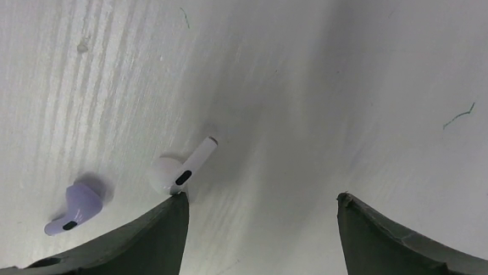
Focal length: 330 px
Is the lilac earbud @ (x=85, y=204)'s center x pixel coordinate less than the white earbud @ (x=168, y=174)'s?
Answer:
yes
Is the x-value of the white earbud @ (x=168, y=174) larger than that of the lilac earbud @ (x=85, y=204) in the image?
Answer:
yes
